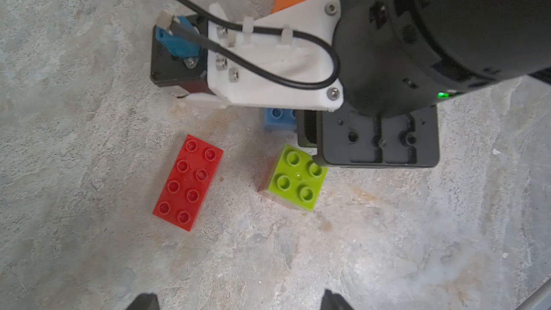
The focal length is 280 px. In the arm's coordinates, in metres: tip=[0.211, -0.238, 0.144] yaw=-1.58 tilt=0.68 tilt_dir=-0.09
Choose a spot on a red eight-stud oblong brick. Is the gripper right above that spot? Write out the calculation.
Red eight-stud oblong brick: at (189, 181)
Where the gripper would land: (231, 248)
Error right in the image ≈ -0.032 m
Error up in the image ≈ 0.048 m
Image right, in the arm's axes = (cos(yaw), sin(yaw)) = (cos(-1.58), sin(-1.58)) = (-0.009, -1.000)
Image up, in the arm's axes = (-sin(yaw), cos(yaw)) = (1.000, -0.009)
Move = error right * image right + error up * image up = -0.032 * (-0.009, -1.000) + 0.048 * (1.000, -0.009) = (0.048, 0.032) m
New position = tip + move = (0.211, -0.238) + (0.048, 0.032) = (0.259, -0.206) m
Length of the move = sqrt(0.048^2 + 0.032^2) = 0.058 m
Lined up (within 0.02 m)? 0.058 >= 0.02, so no
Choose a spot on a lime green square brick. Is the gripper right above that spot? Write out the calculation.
Lime green square brick: at (293, 183)
Where the gripper would land: (231, 248)
Error right in the image ≈ 0.043 m
Error up in the image ≈ 0.044 m
Image right, in the arm's axes = (cos(yaw), sin(yaw)) = (cos(-1.58), sin(-1.58)) = (-0.009, -1.000)
Image up, in the arm's axes = (-sin(yaw), cos(yaw)) = (1.000, -0.009)
Move = error right * image right + error up * image up = 0.043 * (-0.009, -1.000) + 0.044 * (1.000, -0.009) = (0.044, -0.043) m
New position = tip + move = (0.211, -0.238) + (0.044, -0.043) = (0.255, -0.281) m
Length of the move = sqrt(0.044^2 + (-0.043)^2) = 0.062 m
Lined up (within 0.02 m)? 0.062 >= 0.02, so no
